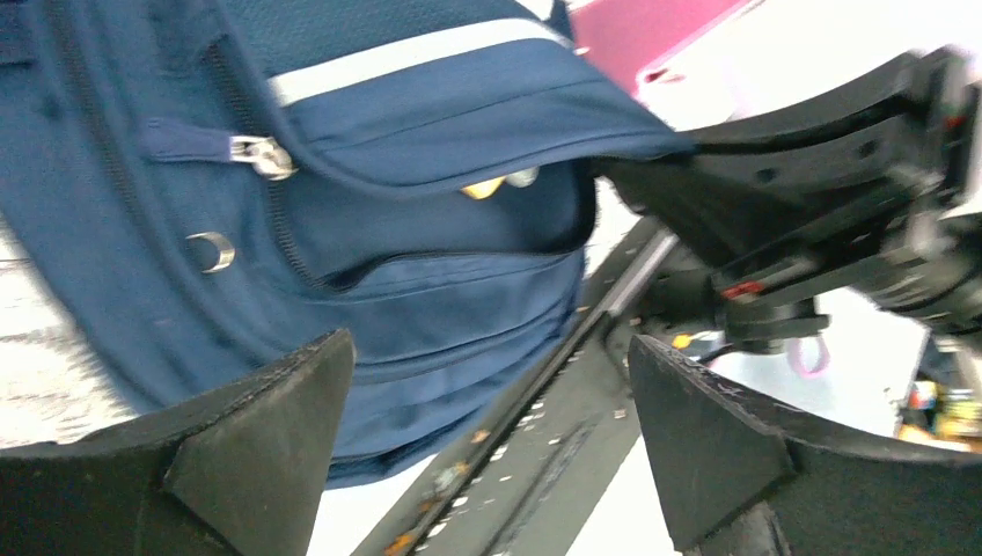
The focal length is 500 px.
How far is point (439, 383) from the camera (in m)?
0.241
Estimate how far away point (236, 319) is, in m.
0.185
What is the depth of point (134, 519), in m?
0.061
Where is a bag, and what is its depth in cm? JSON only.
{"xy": [199, 176], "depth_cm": 18.0}
